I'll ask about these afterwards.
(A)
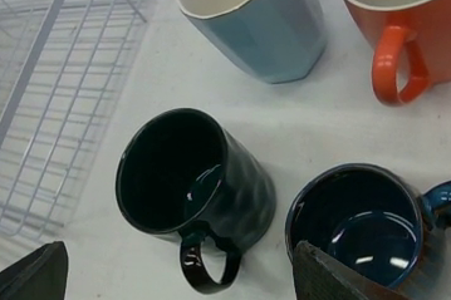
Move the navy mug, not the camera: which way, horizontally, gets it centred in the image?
left
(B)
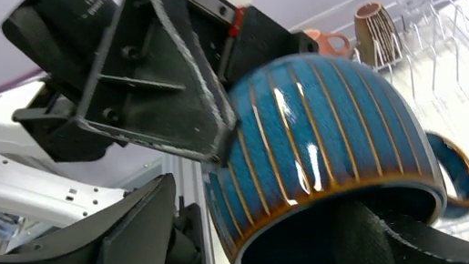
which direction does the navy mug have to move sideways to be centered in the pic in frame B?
left
